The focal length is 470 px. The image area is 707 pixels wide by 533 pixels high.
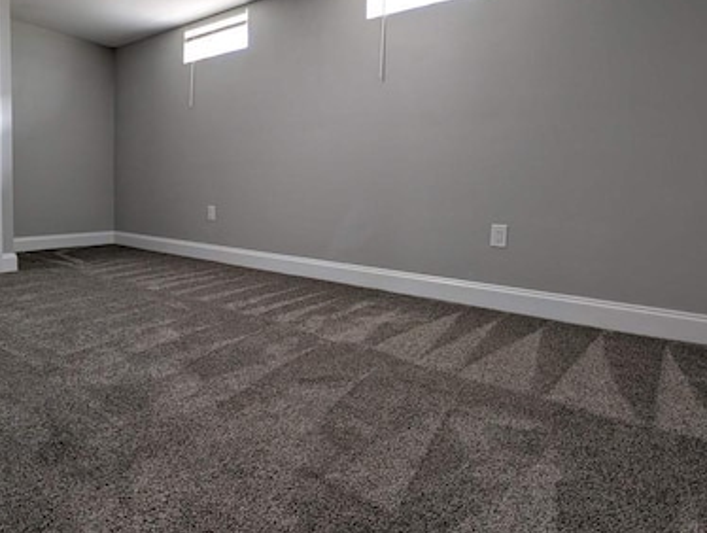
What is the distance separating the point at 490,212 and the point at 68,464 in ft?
7.71

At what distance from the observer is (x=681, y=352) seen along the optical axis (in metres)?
2.29

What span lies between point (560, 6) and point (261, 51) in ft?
6.50

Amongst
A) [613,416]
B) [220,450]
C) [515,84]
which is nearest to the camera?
[220,450]

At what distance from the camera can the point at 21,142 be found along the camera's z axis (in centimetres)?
364

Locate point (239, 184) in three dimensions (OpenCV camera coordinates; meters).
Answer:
(-0.96, -0.68, 3.66)

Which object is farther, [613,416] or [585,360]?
[585,360]

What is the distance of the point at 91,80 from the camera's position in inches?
161

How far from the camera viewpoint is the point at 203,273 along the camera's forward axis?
131 inches

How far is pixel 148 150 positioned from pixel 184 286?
204 centimetres

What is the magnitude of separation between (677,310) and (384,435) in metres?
1.75

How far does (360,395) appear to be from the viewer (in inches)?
61.2

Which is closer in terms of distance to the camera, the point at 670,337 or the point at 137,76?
the point at 670,337

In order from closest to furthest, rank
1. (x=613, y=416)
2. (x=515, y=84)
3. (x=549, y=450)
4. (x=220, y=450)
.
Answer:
(x=220, y=450)
(x=549, y=450)
(x=613, y=416)
(x=515, y=84)

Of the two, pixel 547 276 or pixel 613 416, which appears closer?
pixel 613 416

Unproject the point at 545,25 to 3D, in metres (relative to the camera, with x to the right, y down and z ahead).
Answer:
(0.93, -1.24, 2.50)

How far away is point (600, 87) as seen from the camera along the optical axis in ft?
7.99

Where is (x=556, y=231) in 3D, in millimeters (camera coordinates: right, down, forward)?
(976, -200, 2619)

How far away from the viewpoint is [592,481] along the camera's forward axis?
1.26m

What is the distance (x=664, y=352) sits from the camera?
227cm

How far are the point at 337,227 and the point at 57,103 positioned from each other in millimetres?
3035

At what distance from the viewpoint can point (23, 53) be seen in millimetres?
3517

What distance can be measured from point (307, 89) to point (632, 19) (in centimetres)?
182
